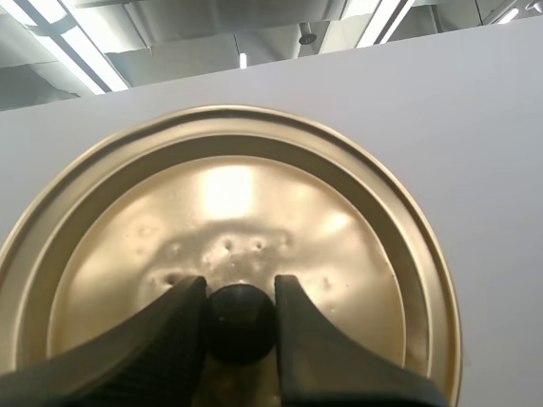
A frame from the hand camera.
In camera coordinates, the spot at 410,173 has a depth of 407 millimeters.
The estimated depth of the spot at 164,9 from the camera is 2165 millimeters.
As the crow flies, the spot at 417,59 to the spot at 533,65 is 144 millimeters.
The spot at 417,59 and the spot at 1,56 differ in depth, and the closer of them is the spot at 417,59.
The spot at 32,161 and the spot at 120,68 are 2746 millimeters apart.
